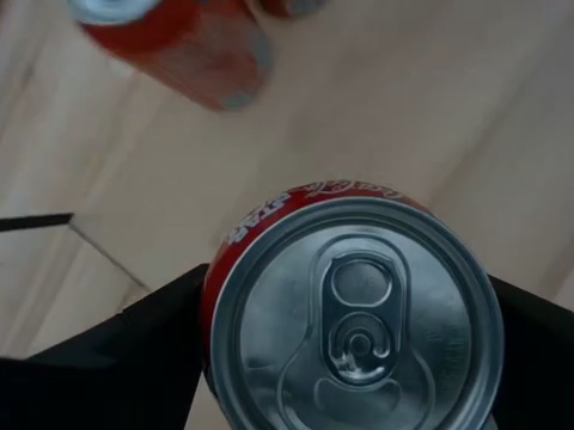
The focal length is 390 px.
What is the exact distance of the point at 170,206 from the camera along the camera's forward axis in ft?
0.917

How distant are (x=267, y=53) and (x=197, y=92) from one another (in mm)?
60

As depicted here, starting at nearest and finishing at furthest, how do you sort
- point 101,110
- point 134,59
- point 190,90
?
1. point 134,59
2. point 190,90
3. point 101,110

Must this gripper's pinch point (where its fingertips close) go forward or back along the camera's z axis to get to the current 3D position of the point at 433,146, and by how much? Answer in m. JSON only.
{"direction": "forward", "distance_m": 0.136}

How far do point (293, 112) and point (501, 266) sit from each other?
189 mm

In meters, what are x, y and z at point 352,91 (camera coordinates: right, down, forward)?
(0.043, -0.081, 0.253)

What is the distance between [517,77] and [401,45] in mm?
74

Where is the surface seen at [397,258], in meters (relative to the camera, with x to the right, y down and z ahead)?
(0.021, 0.008, 0.073)

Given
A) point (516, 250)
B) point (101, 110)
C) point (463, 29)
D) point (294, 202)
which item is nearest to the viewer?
point (294, 202)

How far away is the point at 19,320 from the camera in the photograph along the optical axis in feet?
1.176

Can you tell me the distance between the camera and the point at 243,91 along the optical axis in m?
0.241

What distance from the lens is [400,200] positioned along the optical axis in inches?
2.96

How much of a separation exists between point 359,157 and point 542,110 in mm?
142

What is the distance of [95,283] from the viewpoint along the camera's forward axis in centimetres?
34.3

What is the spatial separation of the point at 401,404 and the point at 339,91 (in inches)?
8.59

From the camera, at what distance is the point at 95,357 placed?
0.193 feet

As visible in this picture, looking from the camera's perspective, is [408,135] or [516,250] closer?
[408,135]

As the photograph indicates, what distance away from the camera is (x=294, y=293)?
0.073m

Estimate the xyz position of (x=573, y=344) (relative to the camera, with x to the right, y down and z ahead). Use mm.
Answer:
(48, 22, 62)

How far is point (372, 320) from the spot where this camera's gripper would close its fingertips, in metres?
0.037

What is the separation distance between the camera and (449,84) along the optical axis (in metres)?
0.241

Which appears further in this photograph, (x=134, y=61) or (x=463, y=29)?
(x=463, y=29)

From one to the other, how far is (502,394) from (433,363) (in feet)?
0.070

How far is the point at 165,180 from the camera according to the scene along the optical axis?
0.918 ft

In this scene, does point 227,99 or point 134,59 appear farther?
point 227,99

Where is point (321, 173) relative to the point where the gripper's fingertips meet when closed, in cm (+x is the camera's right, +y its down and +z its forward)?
(0.9, -4.8, 15.0)

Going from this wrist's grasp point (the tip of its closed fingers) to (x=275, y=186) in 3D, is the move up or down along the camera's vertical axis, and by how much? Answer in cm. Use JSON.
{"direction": "up", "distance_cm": 3.9}
